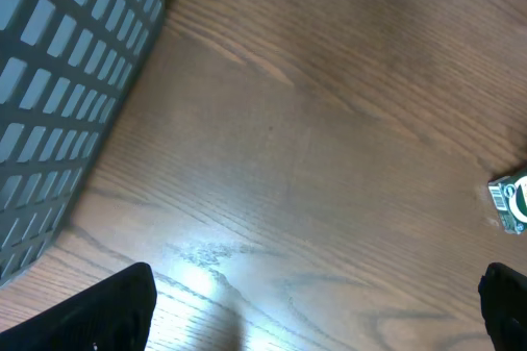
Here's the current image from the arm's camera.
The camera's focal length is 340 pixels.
- the packet seen at (x=520, y=204) vs the basket seen at (x=52, y=101) nearest fingers: the basket
